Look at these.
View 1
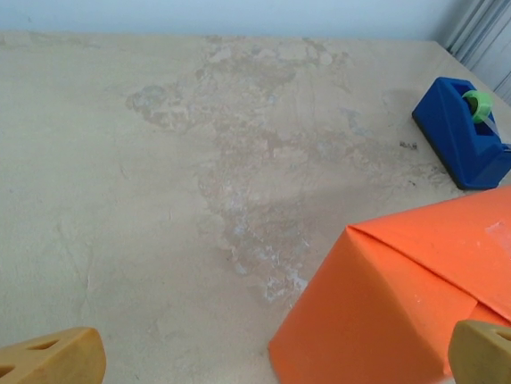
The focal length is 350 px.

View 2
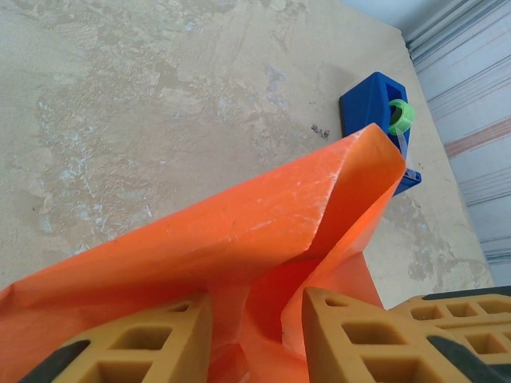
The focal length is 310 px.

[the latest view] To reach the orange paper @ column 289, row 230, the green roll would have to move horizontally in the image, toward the left.
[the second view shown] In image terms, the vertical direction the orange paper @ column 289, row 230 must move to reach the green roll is up.
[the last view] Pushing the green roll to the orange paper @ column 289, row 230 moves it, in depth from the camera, closer
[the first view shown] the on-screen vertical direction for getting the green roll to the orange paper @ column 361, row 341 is down
